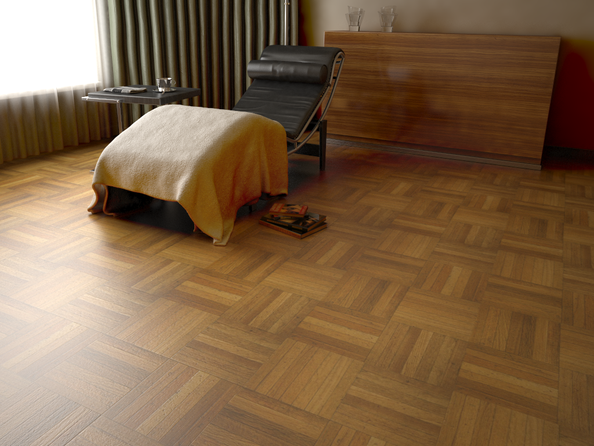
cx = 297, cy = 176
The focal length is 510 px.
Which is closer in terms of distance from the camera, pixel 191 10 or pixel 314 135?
pixel 191 10

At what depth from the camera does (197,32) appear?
423 cm

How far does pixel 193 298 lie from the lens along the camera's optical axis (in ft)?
6.09

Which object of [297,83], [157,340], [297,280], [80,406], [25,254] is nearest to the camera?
[80,406]

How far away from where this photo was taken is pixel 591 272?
211 cm

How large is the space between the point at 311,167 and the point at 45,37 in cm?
203

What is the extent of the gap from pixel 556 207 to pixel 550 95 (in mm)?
936

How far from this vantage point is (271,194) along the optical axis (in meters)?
2.83

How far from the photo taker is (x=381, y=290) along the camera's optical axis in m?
1.94

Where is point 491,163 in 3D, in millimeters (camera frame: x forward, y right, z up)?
(3716, 1407, 97)

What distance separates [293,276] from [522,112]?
2318 millimetres

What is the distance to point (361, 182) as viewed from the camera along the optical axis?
3234 mm

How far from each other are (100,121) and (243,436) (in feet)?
11.1

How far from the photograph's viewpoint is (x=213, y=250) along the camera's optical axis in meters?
2.25

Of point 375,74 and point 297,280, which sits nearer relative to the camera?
point 297,280

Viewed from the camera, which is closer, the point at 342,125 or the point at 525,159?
the point at 525,159

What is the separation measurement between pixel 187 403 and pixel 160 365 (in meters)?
0.19

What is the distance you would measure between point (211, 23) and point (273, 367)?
10.9 ft

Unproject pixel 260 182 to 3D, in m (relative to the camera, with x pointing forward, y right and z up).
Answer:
(2.66, -0.19, -0.03)

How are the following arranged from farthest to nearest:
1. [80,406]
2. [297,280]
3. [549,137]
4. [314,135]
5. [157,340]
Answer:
[314,135]
[549,137]
[297,280]
[157,340]
[80,406]

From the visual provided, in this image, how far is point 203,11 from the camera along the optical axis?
412 cm

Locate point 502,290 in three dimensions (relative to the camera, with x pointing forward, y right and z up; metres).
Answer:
(1.96, 0.79, -0.43)

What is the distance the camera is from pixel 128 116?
4196 millimetres
